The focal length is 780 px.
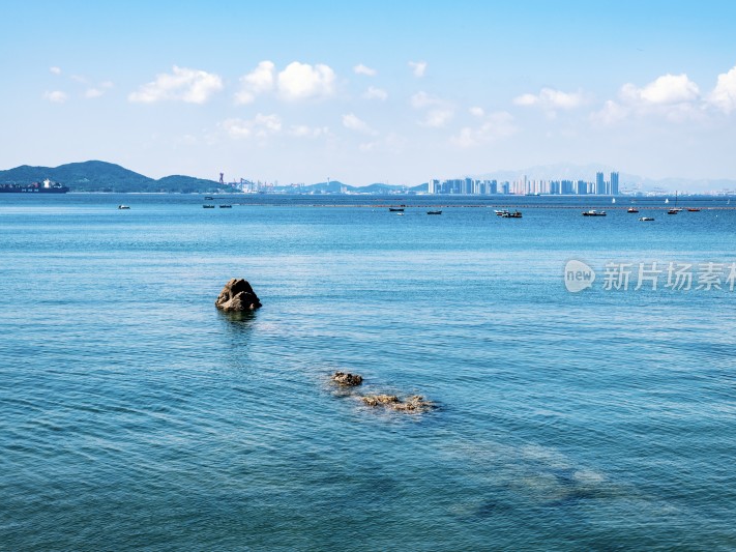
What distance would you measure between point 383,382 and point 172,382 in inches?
591

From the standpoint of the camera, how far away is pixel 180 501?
116ft

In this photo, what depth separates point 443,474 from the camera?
38.4 m

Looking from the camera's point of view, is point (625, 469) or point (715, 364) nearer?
point (625, 469)

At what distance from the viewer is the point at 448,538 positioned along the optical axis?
32201 mm

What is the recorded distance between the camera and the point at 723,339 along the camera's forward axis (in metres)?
70.3

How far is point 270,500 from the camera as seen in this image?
116 ft

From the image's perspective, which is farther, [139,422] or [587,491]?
[139,422]

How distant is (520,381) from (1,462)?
33.2m

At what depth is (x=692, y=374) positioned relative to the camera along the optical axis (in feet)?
188

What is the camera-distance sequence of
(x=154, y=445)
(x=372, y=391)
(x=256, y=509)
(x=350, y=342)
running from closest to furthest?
(x=256, y=509), (x=154, y=445), (x=372, y=391), (x=350, y=342)

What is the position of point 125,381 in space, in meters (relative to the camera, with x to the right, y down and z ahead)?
(-17.20, 7.51, 55.55)

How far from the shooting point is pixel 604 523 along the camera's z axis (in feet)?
109

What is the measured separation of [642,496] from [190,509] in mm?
20623

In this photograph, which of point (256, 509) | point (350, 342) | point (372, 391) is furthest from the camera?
point (350, 342)

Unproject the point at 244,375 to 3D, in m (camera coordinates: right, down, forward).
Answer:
(-9.19, 7.43, 58.24)

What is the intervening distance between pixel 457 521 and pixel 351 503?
490cm

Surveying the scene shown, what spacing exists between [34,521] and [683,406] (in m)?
37.9

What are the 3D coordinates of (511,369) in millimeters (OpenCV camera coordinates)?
(10871, 7045, 58620)

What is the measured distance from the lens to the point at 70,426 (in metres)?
45.6

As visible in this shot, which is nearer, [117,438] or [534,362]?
[117,438]

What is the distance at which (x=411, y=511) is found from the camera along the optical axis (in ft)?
114

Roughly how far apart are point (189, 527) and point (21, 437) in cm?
1607
